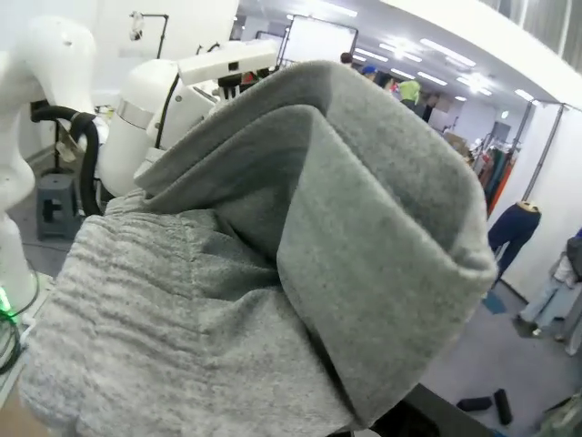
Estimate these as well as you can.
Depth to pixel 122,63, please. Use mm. 2146mm
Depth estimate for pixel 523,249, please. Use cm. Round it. 301cm
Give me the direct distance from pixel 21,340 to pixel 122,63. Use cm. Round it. 231cm
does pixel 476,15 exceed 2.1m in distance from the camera yes
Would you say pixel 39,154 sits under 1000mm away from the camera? no
